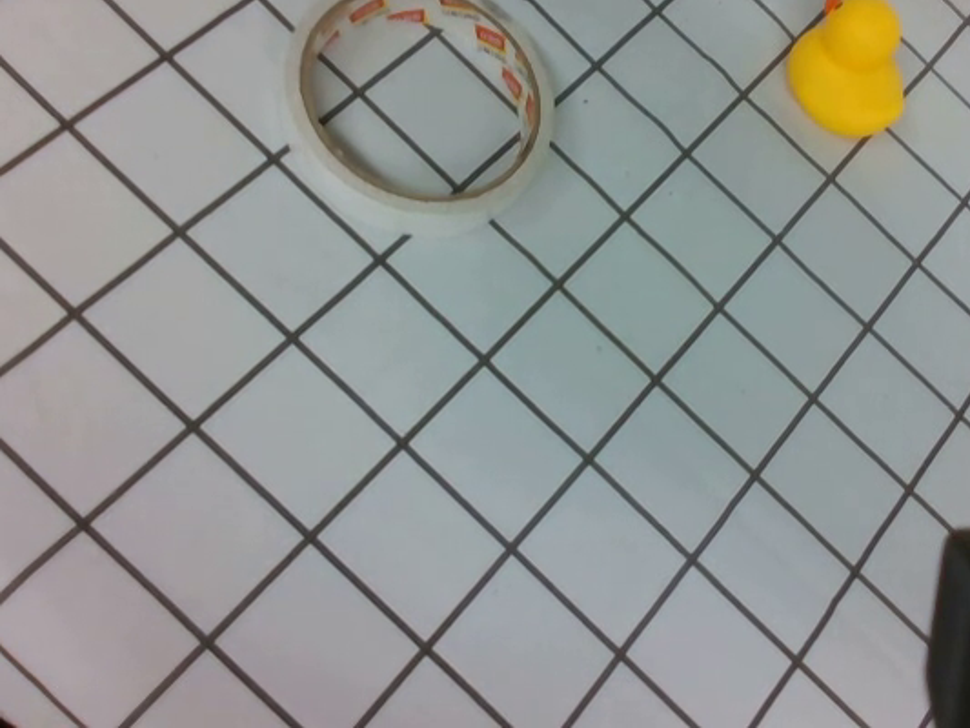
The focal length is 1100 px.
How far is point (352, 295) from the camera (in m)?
0.357
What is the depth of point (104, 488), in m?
0.316
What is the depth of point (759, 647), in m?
0.367
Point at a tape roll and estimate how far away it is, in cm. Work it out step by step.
Location: (419, 99)
Edges: (281, 105), (552, 105)
Size in pixels = 552 - 281 = 271 px
True size ≈ 9.2 cm
Distance = focal length * true size / size in pixels = 1100 * 9.2 / 271 = 37.3 cm
